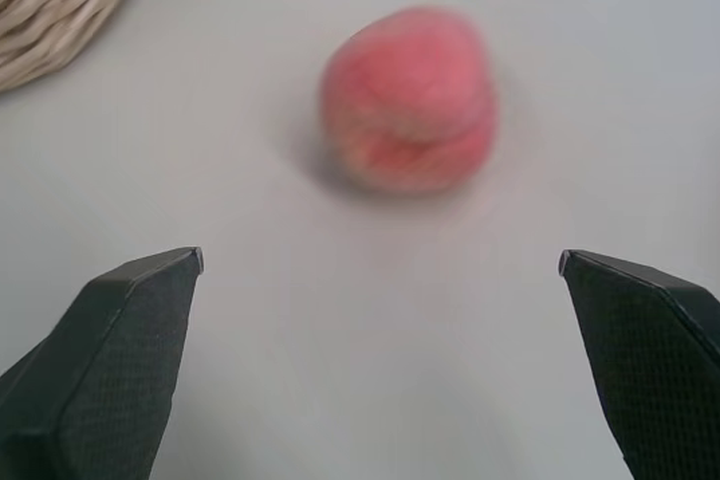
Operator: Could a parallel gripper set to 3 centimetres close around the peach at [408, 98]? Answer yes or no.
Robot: no
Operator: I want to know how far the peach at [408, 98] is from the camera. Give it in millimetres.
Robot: 153
